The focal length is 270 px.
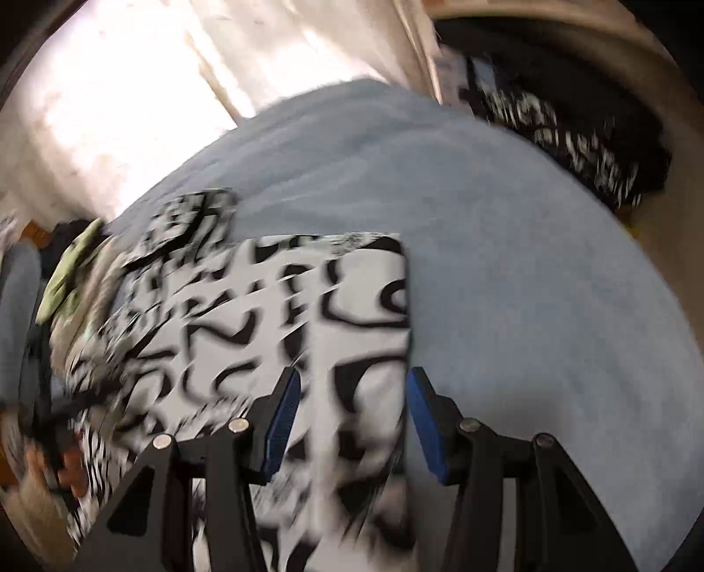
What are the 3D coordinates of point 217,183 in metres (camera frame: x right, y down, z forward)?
(-0.307, -0.271, 0.518)

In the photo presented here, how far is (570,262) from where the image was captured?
186 mm

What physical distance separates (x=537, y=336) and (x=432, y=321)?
0.278ft

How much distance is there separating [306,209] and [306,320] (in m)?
0.178

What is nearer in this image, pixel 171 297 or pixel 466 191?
pixel 466 191

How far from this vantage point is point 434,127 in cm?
36.9

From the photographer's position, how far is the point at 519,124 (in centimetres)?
46.6

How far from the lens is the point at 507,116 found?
50.1cm

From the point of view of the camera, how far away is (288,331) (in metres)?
0.235

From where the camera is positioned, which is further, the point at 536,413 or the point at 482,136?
the point at 482,136

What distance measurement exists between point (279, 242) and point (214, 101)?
3.436ft

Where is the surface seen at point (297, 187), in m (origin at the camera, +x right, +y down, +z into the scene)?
(-0.084, -0.175, 0.382)

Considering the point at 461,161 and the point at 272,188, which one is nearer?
the point at 461,161

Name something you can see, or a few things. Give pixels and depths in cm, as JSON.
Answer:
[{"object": "bed", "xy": [506, 247], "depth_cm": 21.6}]

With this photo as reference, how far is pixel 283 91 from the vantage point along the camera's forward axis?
846 millimetres

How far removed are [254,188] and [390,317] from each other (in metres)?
0.376

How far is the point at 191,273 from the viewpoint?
1.125ft

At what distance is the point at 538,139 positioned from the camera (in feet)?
1.385
